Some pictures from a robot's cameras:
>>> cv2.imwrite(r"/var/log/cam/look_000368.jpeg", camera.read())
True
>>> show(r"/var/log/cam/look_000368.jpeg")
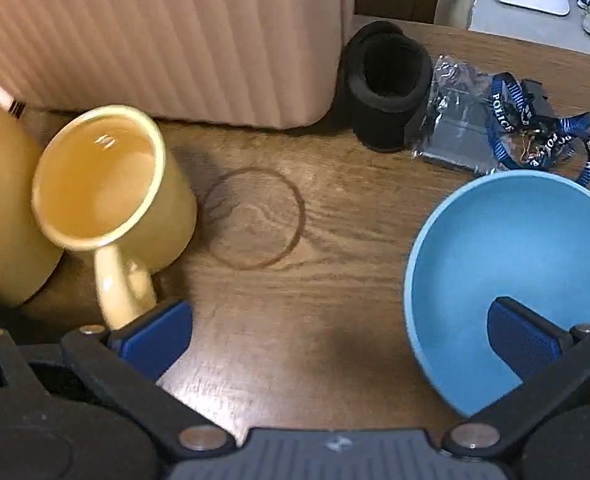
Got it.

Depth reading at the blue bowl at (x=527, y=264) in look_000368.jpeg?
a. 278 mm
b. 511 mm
a.
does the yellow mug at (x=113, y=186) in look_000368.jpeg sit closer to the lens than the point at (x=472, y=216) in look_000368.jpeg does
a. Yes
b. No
b.
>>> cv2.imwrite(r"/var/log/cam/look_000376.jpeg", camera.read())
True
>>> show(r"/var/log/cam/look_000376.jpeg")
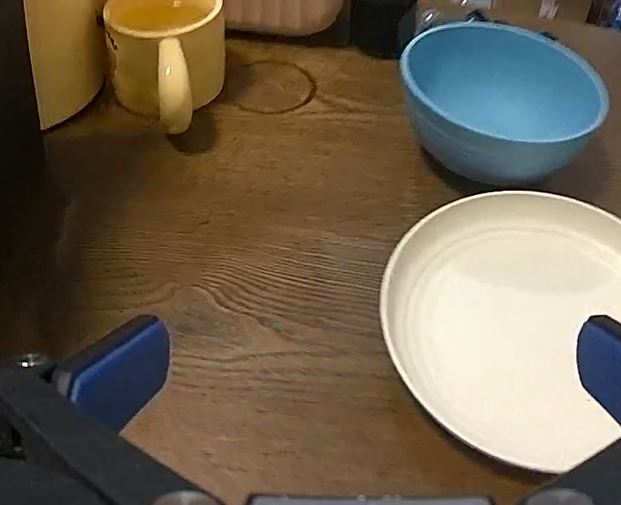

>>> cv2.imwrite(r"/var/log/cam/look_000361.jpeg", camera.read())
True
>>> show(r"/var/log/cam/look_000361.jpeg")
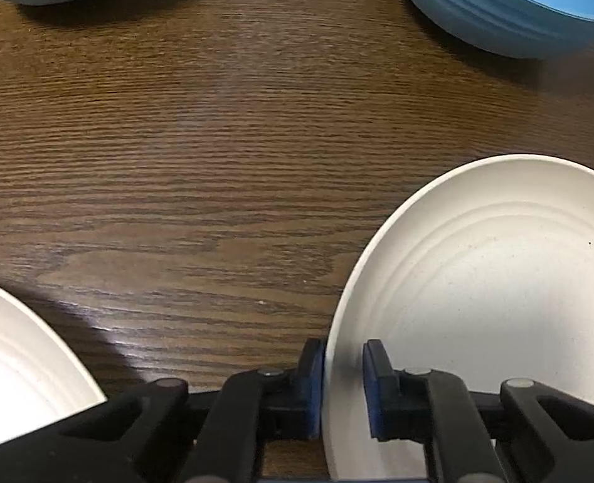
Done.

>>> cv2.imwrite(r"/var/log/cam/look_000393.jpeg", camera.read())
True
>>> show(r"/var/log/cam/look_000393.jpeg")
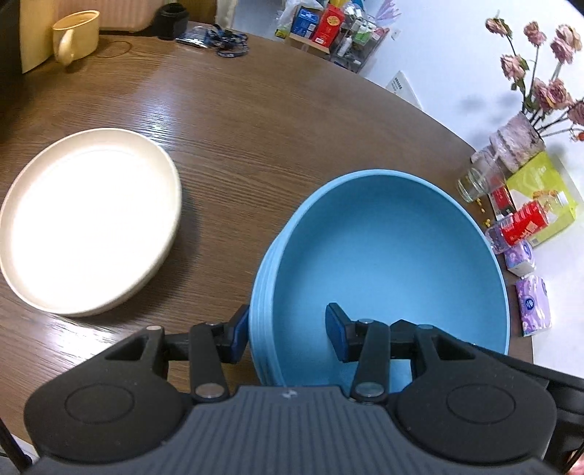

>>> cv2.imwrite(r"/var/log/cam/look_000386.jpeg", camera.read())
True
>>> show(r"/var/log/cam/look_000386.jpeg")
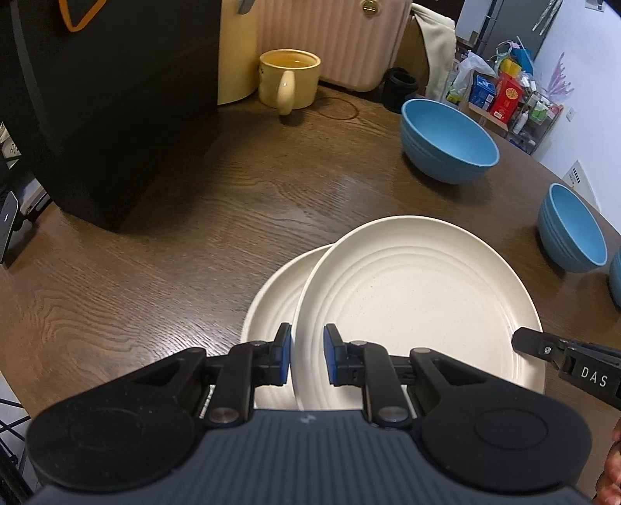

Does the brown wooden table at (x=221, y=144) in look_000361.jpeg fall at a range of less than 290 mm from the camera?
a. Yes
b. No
a.
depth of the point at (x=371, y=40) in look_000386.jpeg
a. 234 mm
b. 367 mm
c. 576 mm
b.
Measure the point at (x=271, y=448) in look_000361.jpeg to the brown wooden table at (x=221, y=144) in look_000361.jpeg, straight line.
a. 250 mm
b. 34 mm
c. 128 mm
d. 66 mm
c.
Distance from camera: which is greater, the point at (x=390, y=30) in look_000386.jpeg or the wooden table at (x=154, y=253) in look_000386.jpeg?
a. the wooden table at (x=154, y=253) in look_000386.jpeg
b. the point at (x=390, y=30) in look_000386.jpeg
b.
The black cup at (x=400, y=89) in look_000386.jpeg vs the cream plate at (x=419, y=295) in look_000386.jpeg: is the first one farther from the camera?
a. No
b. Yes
b.
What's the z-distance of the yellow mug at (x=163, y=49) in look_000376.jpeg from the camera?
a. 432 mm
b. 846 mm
a.
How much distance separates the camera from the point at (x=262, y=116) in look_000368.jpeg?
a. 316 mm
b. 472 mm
a.
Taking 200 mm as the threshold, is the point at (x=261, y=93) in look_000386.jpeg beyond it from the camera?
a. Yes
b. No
a.
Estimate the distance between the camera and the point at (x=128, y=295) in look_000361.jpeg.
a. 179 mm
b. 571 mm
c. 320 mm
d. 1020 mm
a.
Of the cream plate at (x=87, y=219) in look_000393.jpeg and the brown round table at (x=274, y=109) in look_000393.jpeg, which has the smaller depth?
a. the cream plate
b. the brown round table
a.
